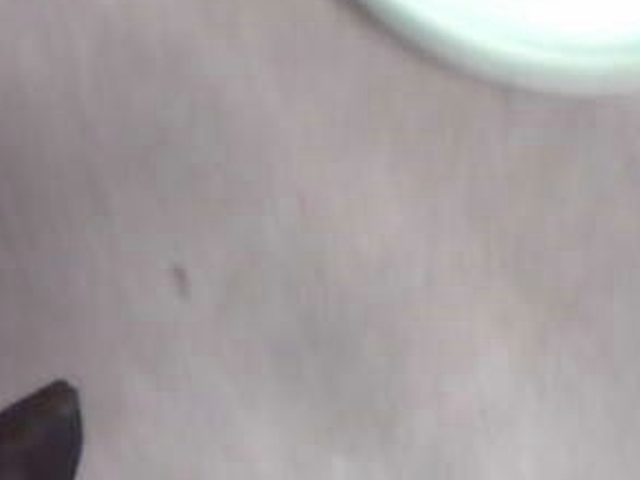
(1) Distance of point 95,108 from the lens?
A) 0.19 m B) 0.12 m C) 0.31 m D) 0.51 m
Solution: C
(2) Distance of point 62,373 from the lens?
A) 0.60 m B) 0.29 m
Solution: B
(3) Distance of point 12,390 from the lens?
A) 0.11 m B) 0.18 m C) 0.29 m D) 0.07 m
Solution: C
